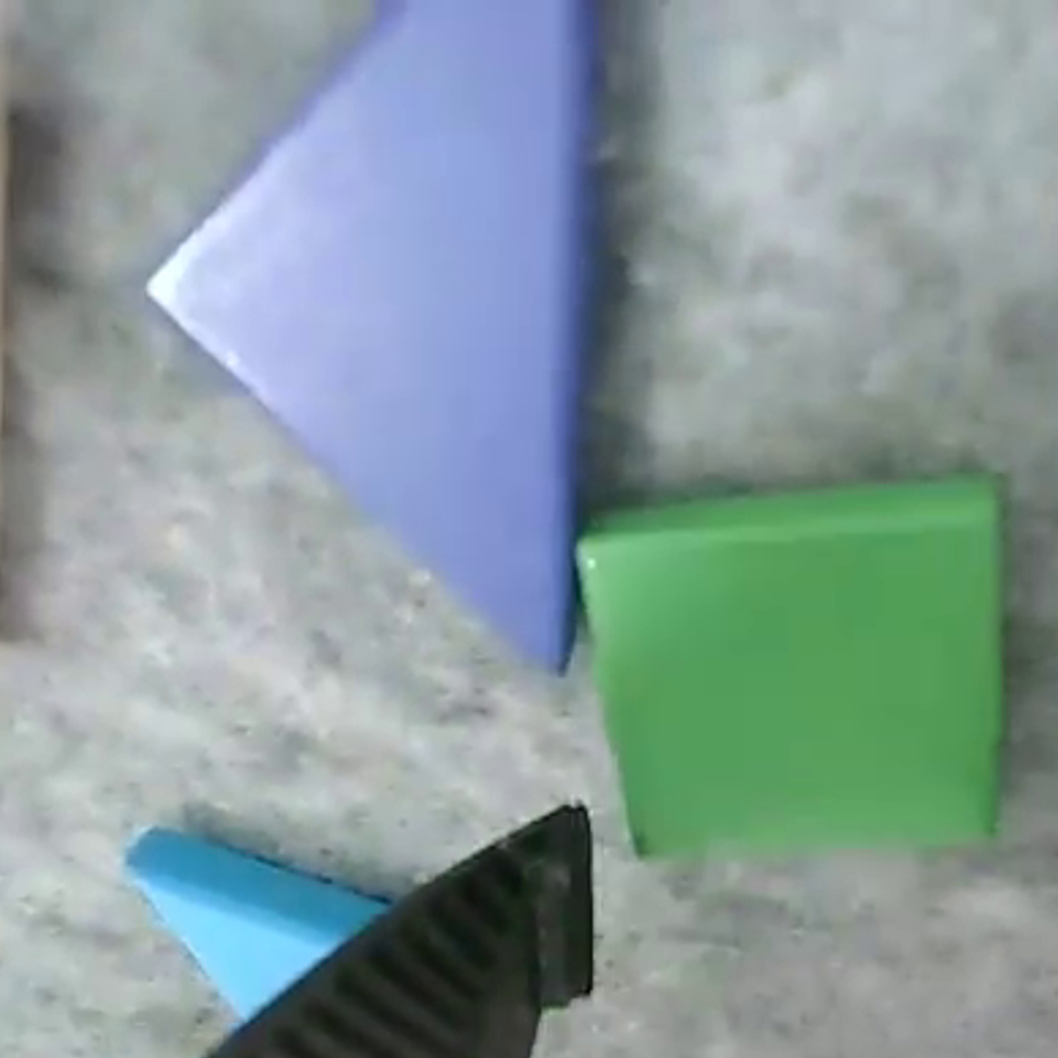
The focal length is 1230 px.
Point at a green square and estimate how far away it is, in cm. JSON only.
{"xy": [795, 662], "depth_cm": 10.5}
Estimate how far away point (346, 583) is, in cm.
11.7
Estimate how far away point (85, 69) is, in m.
0.093
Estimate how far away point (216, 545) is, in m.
0.116
